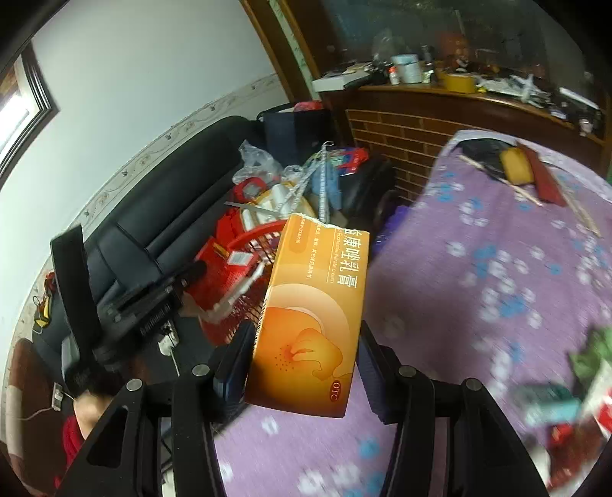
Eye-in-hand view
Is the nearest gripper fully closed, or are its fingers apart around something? Apart, gripping an object
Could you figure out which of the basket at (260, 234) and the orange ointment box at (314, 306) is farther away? basket
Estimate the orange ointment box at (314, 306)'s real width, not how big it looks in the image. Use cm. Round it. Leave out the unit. 4
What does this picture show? A gripper holds up a small printed carton in a cluttered room, with a flowered cloth, a black padded seat and a red basket behind it.
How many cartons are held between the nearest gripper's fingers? One
